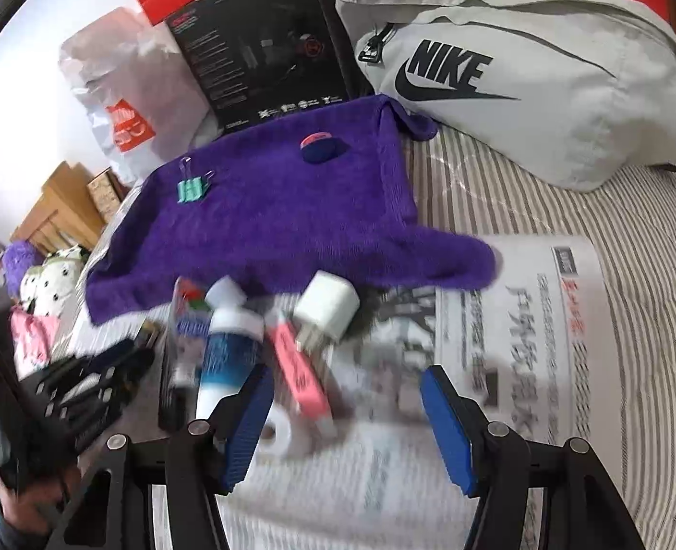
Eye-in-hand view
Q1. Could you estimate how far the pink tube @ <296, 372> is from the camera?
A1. 0.158 metres.

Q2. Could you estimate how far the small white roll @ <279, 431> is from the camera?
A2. 0.123 metres.

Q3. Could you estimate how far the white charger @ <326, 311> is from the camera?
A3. 0.160 metres.

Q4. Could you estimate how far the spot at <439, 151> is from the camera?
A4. 0.255 metres.

